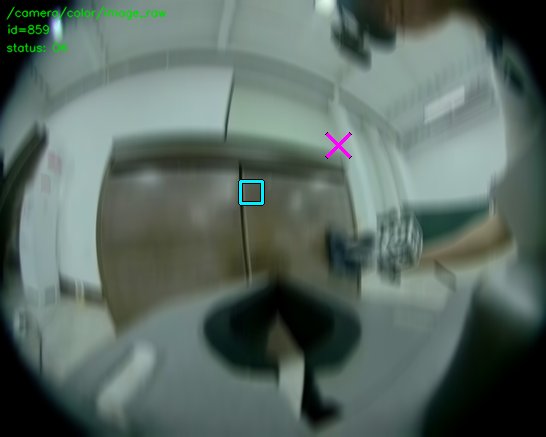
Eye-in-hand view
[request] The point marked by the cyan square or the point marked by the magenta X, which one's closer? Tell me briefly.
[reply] The point marked by the cyan square sits closer.
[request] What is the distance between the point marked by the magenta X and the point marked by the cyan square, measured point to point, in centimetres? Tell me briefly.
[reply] My estimate is 178.5 centimeters.
